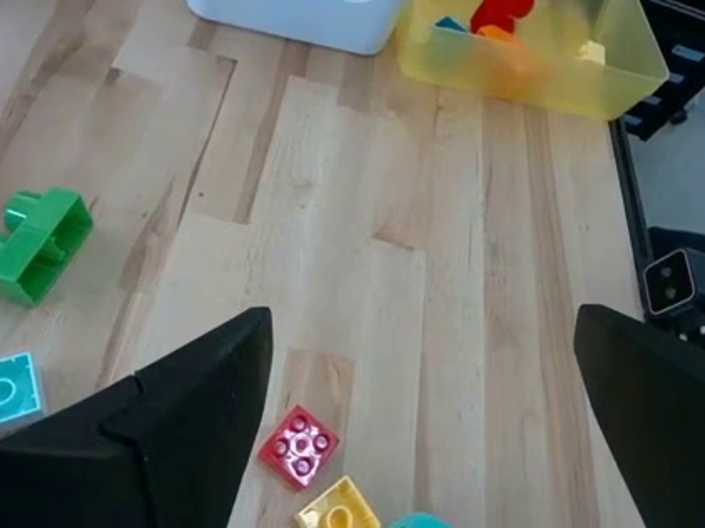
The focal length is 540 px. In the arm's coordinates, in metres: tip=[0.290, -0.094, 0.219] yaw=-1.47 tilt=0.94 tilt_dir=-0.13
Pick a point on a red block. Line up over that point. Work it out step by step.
Red block: pixel (299, 445)
Spot straight below the gripper: (282, 475)
Offset right in the picture ≈ 0.008 m
Offset up in the picture ≈ 0.015 m
Picture right, in the arm's axes = (cos(yaw), sin(yaw)) = (cos(-1.47), sin(-1.47)) = (0.101, -0.995)
Picture up, in the arm's axes = (-sin(yaw), cos(yaw)) = (0.995, 0.101)
Move = offset right × picture right + offset up × picture up = 0.008 × (0.101, -0.995) + 0.015 × (0.995, 0.101) = (0.016, -0.006) m
New position = tip + move = (0.290, -0.094) + (0.016, -0.006) = (0.306, -0.100) m
Length of the move = √(0.016² + (-0.006)²) = 0.017 m
Lined up before moving (within 0.02 m)? 0.017 < 0.02, so yes
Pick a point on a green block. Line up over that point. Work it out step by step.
Green block: pixel (20, 258)
Spot straight below the gripper: (282, 475)
Offset right in the picture ≈ -0.154 m
Offset up in the picture ≈ 0.101 m
Picture right, in the arm's axes = (cos(yaw), sin(yaw)) = (cos(-1.47), sin(-1.47)) = (0.101, -0.995)
Picture up, in the arm's axes = (-sin(yaw), cos(yaw)) = (0.995, 0.101)
Move = offset right × picture right + offset up × picture up = -0.154 × (0.101, -0.995) + 0.101 × (0.995, 0.101) = (0.085, 0.163) m
New position = tip + move = (0.290, -0.094) + (0.085, 0.163) = (0.375, 0.069) m
Length of the move = √(0.085² + 0.163²) = 0.184 m
Lined up before moving (within 0.02 m)? 0.184 ≥ 0.02, so no
